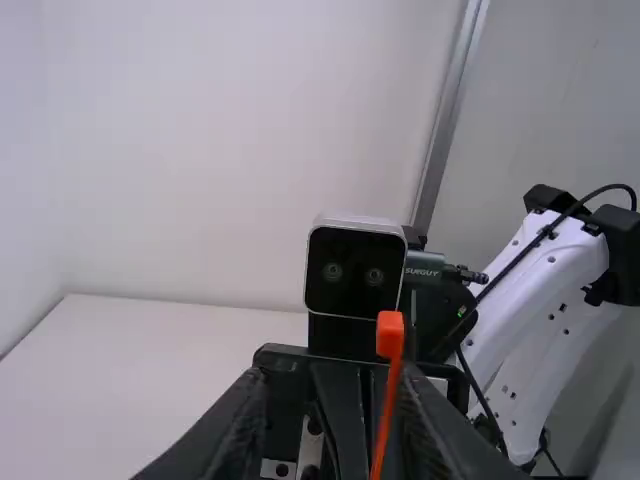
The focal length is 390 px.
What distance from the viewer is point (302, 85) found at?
2.657 feet

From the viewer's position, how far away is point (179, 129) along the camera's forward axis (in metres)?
0.81

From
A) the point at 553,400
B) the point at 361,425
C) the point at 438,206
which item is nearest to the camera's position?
the point at 361,425

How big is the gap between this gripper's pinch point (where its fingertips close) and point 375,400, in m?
0.06

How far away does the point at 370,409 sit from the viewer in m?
0.14

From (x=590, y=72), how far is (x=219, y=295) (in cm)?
99.6

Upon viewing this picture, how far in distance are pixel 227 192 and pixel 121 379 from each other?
1.395 feet

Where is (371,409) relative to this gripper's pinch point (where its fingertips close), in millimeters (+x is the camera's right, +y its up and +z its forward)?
(15, -27, 50)

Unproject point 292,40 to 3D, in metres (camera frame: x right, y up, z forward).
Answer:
(-0.073, 0.408, 0.778)

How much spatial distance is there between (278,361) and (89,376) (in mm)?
663

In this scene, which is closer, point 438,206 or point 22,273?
point 22,273

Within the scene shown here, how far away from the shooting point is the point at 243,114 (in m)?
0.82

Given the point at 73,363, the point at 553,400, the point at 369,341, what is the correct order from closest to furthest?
the point at 369,341, the point at 553,400, the point at 73,363

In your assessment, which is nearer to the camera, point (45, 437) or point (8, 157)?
point (45, 437)

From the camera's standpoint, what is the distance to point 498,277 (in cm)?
34.3

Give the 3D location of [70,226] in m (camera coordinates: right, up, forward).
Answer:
(-0.570, 0.039, 0.853)

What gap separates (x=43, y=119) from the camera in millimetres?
752

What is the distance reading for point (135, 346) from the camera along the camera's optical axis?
0.77m

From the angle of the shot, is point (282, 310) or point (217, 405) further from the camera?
point (282, 310)

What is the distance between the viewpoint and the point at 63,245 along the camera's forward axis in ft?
2.84

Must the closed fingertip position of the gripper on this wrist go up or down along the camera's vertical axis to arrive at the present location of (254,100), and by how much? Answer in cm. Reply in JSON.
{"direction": "up", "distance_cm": 33.2}

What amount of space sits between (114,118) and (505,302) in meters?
0.80

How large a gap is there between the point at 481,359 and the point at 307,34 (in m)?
0.70

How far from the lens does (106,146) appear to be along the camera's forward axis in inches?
31.58

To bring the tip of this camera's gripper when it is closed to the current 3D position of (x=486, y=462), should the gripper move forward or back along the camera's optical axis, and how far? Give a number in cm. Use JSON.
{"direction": "back", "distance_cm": 4.0}

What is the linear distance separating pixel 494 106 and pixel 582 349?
24.92 inches

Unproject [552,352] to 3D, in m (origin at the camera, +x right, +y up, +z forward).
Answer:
(0.226, -0.110, 0.391)
